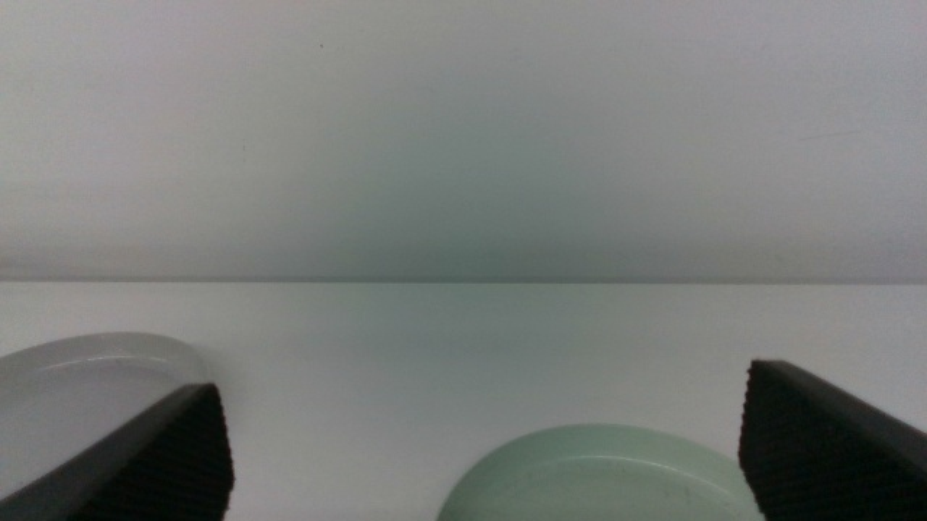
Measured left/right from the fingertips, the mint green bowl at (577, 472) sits 6.3 centimeters to the right.
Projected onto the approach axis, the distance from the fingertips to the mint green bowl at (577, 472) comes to 22.9 centimeters.
